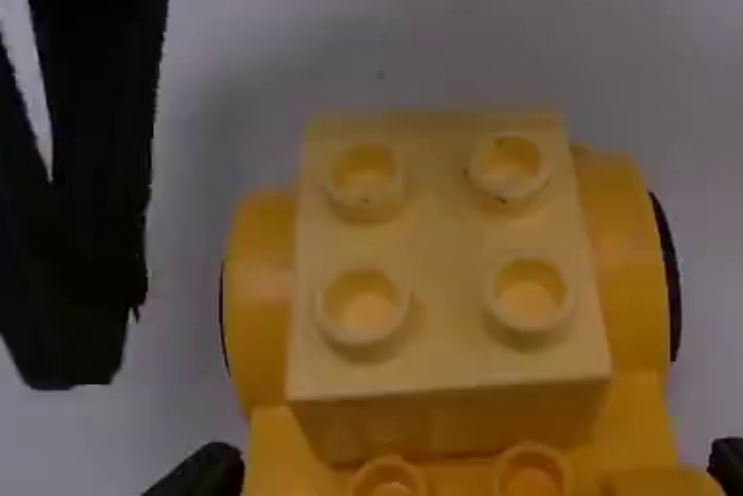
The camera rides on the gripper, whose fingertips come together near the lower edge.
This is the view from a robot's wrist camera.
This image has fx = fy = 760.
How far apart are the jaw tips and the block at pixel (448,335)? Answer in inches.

1.1 inches

